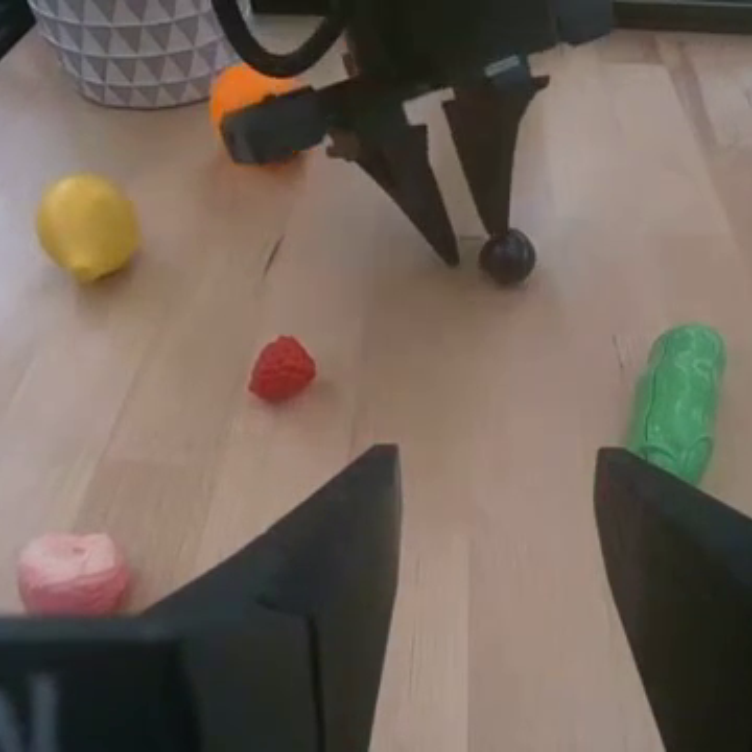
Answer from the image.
To grab the red toy raspberry at column 283, row 368, do I steer left or right?

Left

Determine the axial distance between the fingertips and the red toy raspberry at column 283, row 368.

6.3 in

